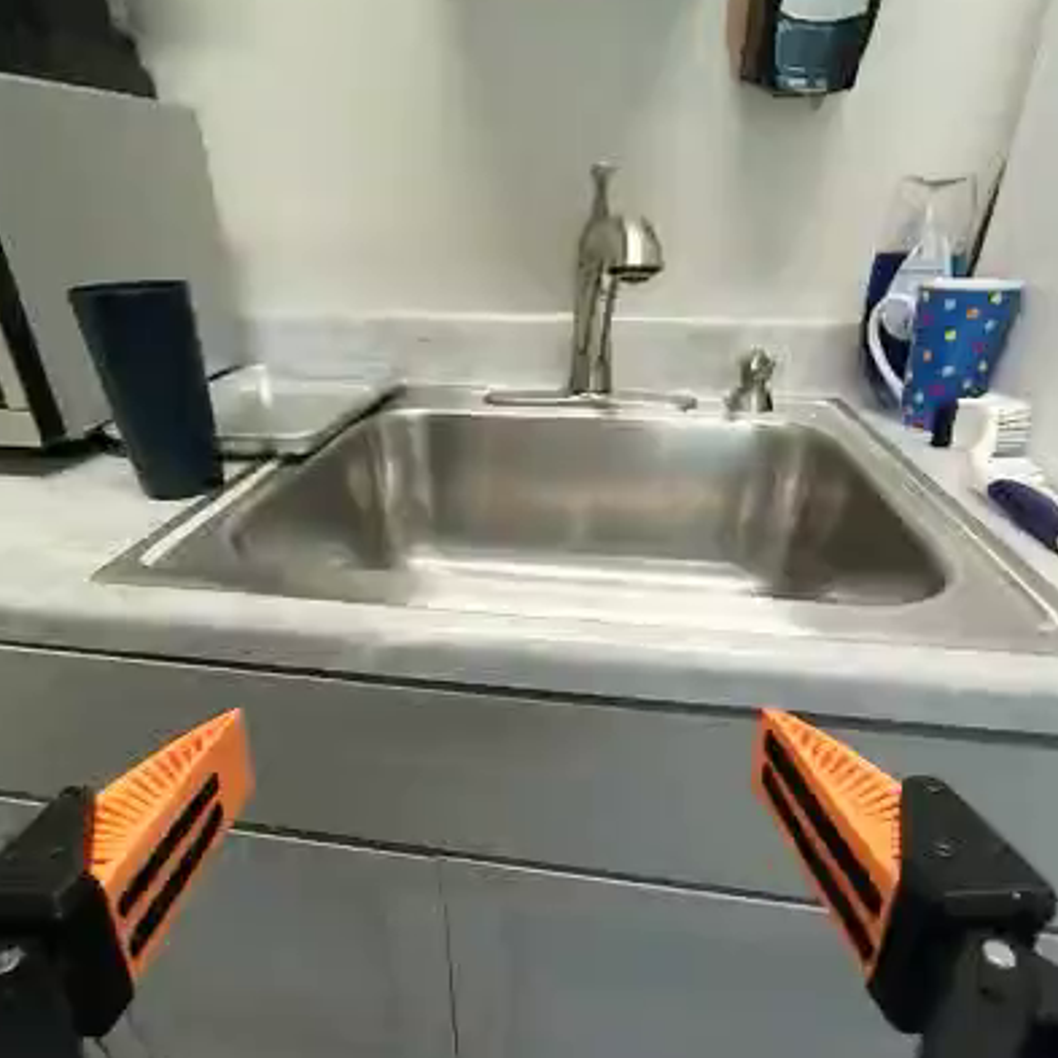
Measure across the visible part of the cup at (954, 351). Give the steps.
Real size ≈ 8.3 cm
Endpoints: (913, 344), (1000, 359)
Size in pixels = √((1000 - 913)² + (359 - 344)²) = 88 px
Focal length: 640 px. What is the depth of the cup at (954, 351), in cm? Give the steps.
Distance = focal length · real size / size in pixels = 640 · 8.3 / 88 = 60.4 cm
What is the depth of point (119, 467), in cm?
62.1
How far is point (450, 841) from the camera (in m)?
0.458
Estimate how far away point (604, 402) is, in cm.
76.6
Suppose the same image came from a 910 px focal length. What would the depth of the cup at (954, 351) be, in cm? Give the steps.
Distance = focal length · real size / size in pixels = 910 · 8.3 / 88 = 85.8 cm
